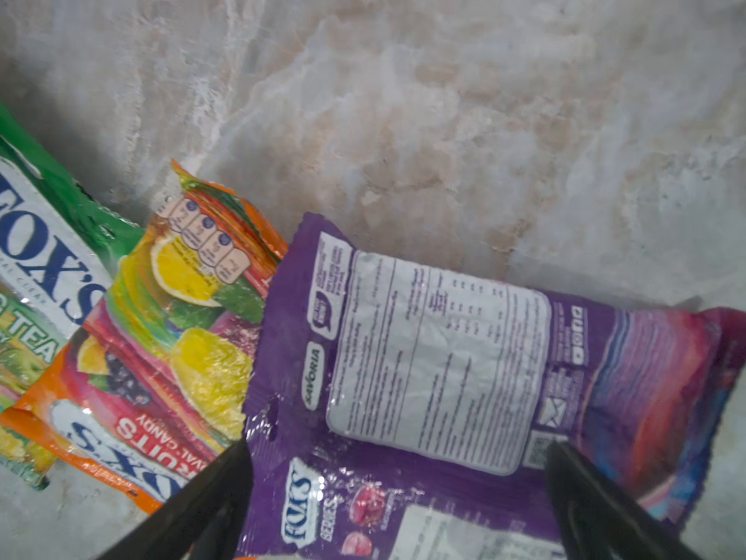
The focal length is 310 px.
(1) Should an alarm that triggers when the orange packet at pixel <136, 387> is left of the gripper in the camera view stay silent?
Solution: no
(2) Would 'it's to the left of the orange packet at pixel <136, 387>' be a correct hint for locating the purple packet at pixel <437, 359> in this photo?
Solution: no
